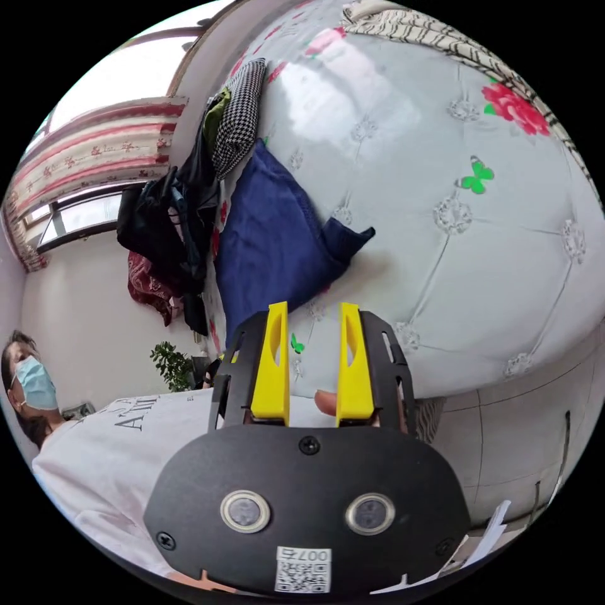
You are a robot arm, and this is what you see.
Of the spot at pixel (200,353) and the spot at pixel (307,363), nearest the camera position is the spot at pixel (307,363).
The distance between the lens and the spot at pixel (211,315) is 48.0 inches.
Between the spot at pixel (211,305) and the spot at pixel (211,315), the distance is 3.9 inches.
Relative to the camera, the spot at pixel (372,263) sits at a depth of 9.0 inches.
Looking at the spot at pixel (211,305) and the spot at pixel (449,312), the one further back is the spot at pixel (211,305).
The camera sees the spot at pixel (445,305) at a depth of 6.4 inches.
